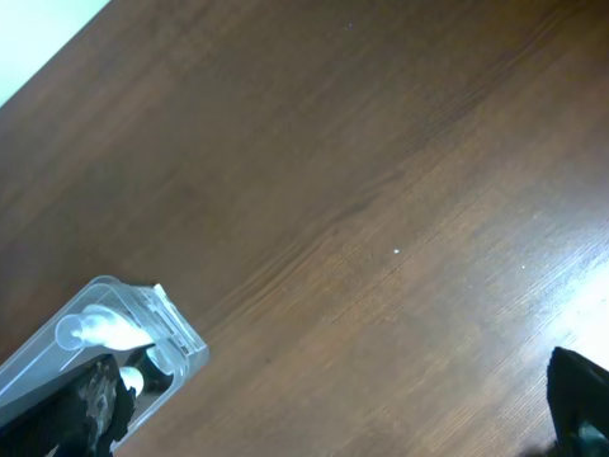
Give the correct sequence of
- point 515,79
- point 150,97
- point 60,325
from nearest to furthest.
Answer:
1. point 60,325
2. point 515,79
3. point 150,97

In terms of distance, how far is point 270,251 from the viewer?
47.4cm

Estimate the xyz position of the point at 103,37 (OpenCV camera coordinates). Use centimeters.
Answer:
(-25.9, -24.7, 53.5)

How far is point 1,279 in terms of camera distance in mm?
527

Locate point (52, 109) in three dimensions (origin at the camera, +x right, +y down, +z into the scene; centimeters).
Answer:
(-32.4, -15.3, 53.8)

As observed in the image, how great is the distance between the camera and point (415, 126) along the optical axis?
460mm

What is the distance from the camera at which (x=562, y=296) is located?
420 millimetres

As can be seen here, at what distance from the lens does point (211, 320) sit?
0.478 meters

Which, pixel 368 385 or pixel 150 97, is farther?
pixel 150 97

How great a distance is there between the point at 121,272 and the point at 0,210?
18.9 cm

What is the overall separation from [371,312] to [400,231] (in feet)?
0.311

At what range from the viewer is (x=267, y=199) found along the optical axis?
480 mm

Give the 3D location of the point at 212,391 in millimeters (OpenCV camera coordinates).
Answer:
(-104, 185, 471)

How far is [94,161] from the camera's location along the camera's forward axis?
0.521m

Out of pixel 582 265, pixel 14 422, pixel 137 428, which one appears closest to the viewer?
pixel 14 422

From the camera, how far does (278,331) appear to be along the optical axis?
1.525 ft

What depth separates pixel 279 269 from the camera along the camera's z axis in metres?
0.470

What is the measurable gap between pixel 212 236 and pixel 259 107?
163 mm

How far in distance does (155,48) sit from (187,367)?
387 mm

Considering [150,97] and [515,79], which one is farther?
[150,97]

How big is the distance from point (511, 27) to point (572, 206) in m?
0.212

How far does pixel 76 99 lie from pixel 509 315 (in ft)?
1.901

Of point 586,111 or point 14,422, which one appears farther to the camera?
point 586,111
